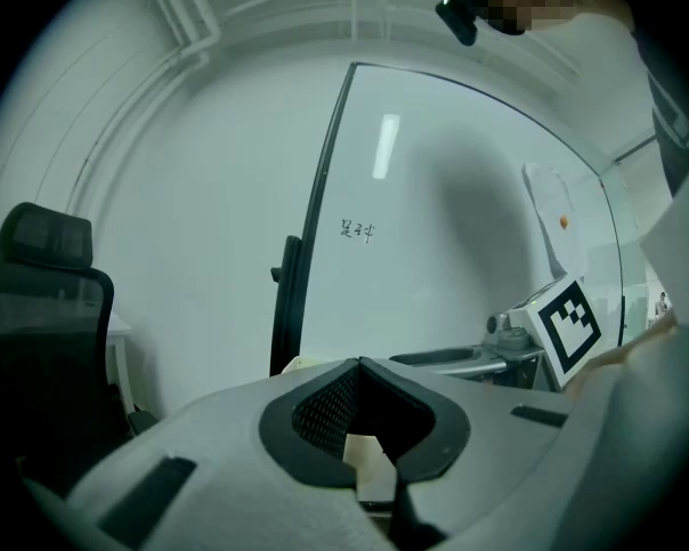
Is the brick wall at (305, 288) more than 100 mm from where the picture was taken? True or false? I don't see a brick wall.
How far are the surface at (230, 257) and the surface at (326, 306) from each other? about 556 mm
